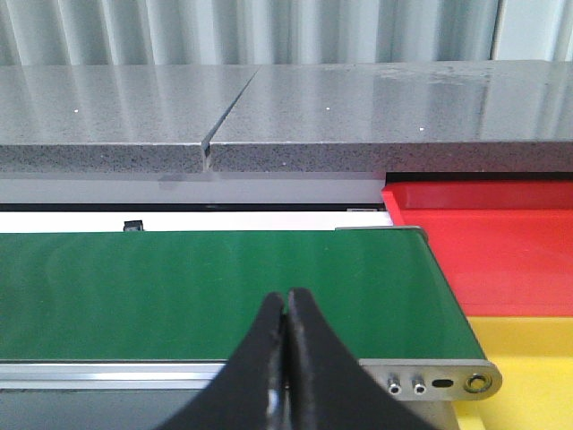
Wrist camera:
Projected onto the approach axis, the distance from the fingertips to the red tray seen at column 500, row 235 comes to thirty-six centimetres.
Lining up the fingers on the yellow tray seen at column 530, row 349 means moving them eighteen centimetres to the right and fifteen centimetres down.
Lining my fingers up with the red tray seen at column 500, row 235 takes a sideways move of twenty-four centimetres to the right.
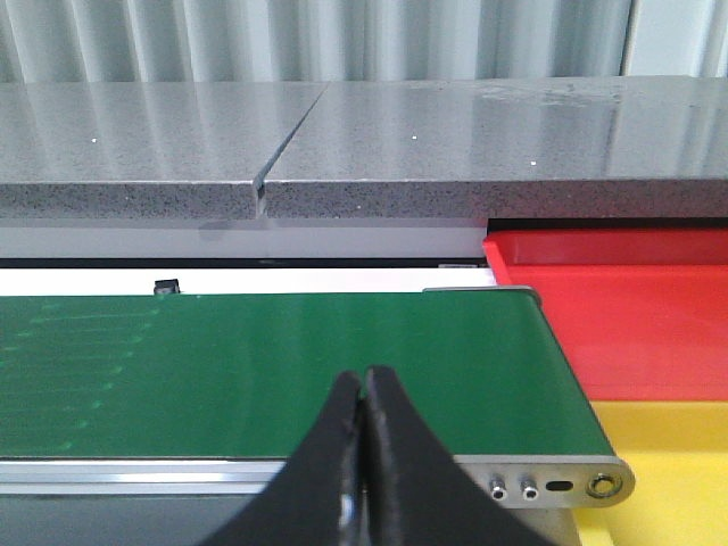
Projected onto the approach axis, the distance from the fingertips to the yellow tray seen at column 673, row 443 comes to eighteen centimetres.
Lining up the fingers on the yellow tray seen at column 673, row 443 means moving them eighteen centimetres to the right and fifteen centimetres down.
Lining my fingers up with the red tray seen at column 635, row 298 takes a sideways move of twenty-four centimetres to the right.
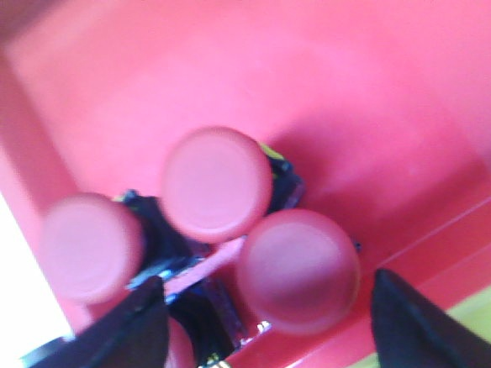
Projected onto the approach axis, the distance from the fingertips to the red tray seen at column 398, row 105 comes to ten centimetres.
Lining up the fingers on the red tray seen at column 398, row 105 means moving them six centimetres to the right and four centimetres up.
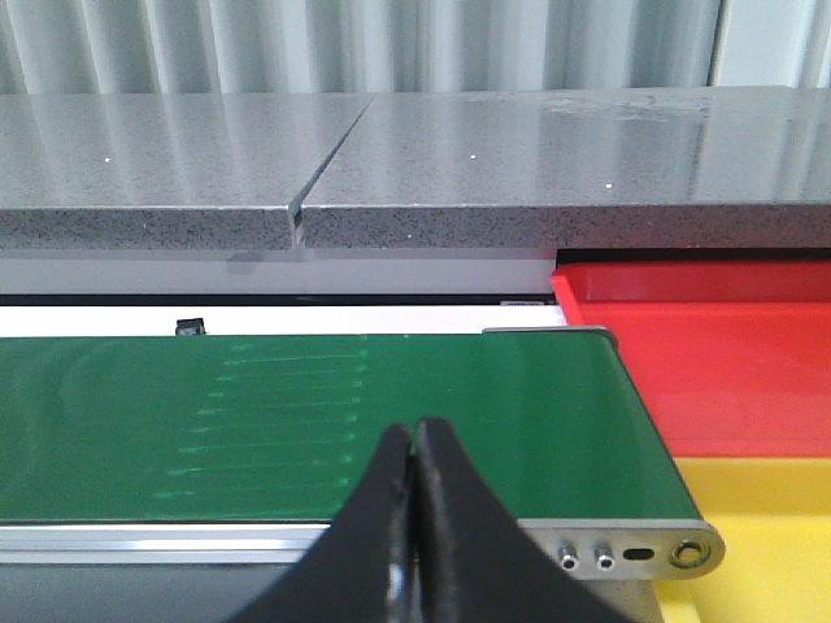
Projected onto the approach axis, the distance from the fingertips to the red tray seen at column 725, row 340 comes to thirty-six centimetres.
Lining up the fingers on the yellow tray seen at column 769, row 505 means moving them eighteen centimetres to the right and fifteen centimetres down.
